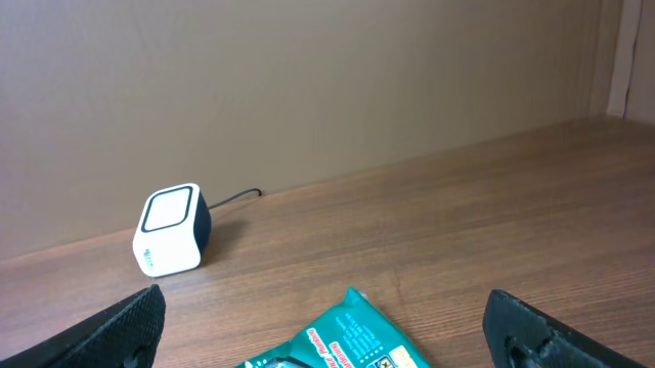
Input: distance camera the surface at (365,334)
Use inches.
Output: About 10.6 in from the camera.
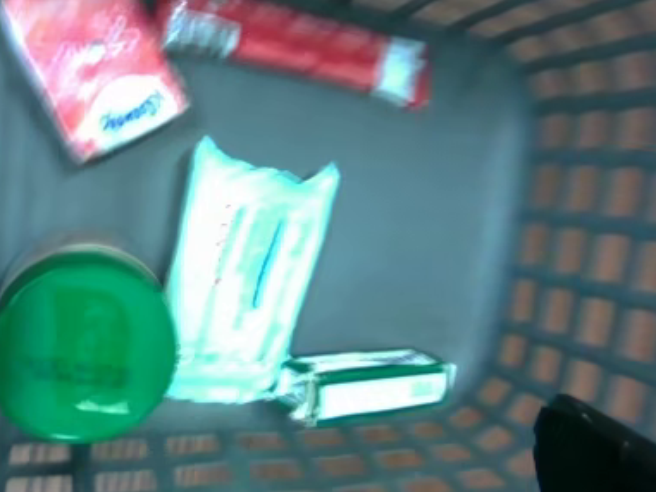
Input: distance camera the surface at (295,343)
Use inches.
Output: About 12.3 in from the camera.
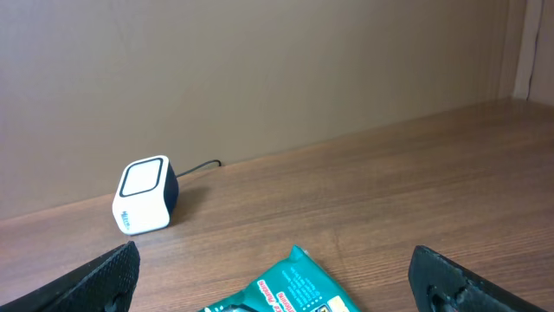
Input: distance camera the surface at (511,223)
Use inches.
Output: About 12.4 in from the camera.
